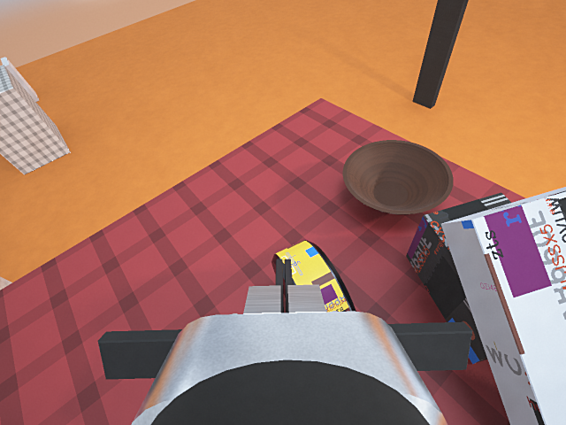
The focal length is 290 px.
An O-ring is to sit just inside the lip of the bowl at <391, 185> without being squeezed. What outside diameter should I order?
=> roughly 4 in
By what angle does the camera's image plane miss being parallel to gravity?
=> roughly 51 degrees
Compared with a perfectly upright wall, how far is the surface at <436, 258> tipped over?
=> roughly 0 degrees
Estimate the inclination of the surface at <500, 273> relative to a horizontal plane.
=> roughly 33 degrees
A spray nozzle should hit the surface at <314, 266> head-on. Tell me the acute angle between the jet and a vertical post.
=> roughly 2 degrees
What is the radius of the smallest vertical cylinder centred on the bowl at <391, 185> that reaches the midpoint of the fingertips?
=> roughly 7 in
